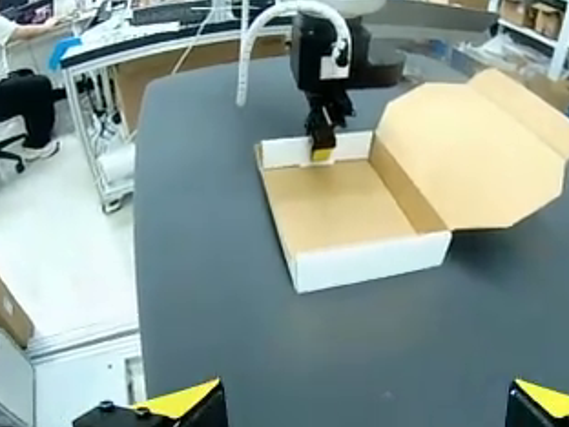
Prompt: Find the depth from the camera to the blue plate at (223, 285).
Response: not in this picture

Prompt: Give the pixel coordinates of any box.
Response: (338, 212)

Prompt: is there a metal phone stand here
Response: no

